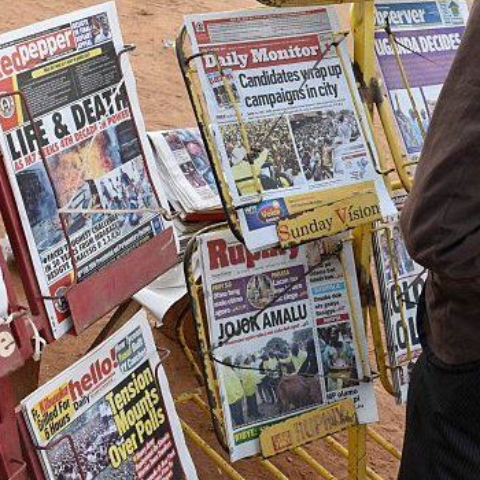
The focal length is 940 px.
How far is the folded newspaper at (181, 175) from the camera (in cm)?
300.4
